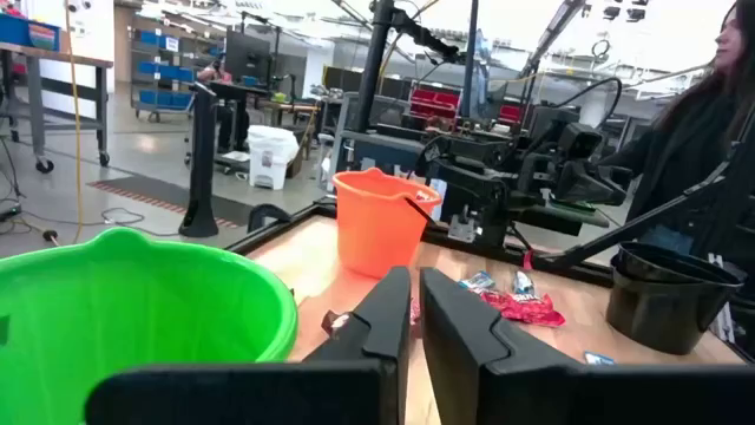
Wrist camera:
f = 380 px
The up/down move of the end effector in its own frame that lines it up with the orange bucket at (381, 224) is 0.137 meters down.
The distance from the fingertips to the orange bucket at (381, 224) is 0.423 meters.
